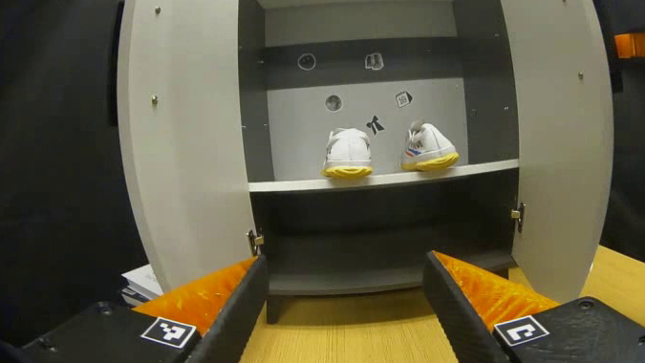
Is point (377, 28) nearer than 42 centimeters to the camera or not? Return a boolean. false
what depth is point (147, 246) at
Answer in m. 0.238
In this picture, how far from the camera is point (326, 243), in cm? 66.4
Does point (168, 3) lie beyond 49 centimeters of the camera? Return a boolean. false
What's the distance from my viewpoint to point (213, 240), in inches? 13.8
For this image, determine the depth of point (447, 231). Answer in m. 0.641
